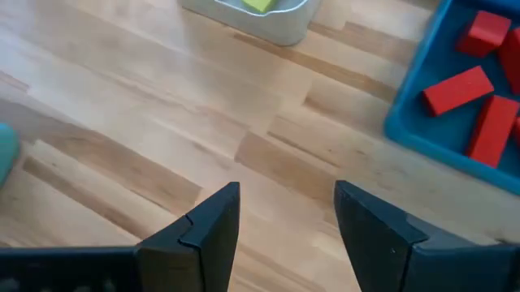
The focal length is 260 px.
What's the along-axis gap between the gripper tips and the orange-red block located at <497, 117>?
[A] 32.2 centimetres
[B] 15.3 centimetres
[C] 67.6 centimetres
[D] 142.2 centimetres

[B] 15.3 centimetres

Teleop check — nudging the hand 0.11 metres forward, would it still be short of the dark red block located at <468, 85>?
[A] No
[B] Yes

[B] Yes

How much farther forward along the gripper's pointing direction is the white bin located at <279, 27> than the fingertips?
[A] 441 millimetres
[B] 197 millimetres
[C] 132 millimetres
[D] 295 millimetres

[B] 197 millimetres

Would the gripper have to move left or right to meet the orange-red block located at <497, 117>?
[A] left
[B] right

[B] right

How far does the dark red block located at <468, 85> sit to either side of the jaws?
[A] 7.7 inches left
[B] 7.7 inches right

[B] 7.7 inches right

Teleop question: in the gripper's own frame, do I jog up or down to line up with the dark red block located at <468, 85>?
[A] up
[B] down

[A] up

